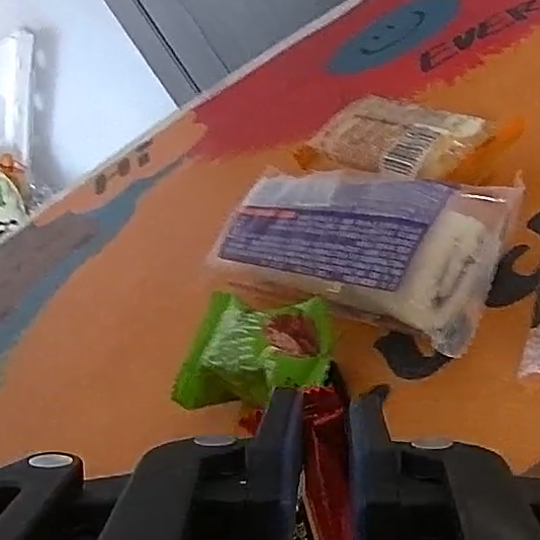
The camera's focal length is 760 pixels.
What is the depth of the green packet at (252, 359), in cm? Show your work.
Physical size ≈ 3.2 cm
Edges: (249, 406), (257, 308)
Size in pixels = sqrt((257 - 249)^2 + (406 - 308)^2) = 98 px
Distance from the camera = focal length * physical size / size in pixels = 760 * 3.2 / 98 = 24.8 cm
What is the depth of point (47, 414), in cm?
31.9
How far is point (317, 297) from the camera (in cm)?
23.8
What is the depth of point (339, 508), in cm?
11.9
